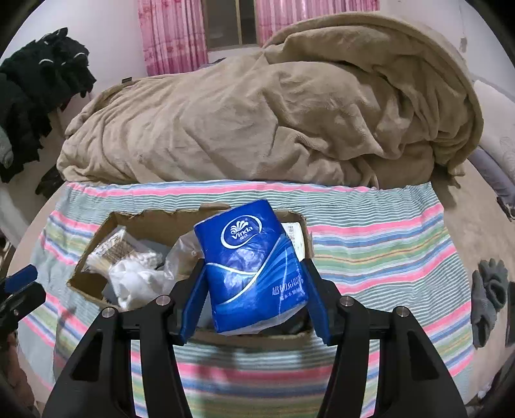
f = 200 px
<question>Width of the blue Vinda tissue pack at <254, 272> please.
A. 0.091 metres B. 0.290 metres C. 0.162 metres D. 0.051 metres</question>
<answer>D</answer>
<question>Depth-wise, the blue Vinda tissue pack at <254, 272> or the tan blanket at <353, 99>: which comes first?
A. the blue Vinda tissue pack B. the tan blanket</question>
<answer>A</answer>
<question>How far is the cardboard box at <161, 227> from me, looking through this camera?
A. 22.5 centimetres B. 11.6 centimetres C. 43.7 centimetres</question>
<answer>A</answer>
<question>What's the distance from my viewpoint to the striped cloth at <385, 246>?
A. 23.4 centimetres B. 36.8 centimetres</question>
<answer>A</answer>
